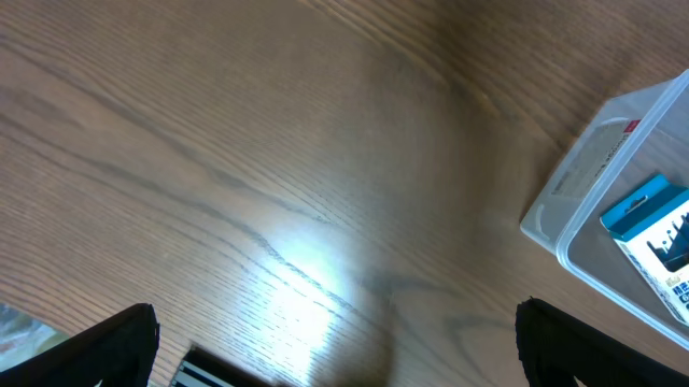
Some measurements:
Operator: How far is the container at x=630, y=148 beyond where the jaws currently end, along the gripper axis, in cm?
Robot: 17.7 cm
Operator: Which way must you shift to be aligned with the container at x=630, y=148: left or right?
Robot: right
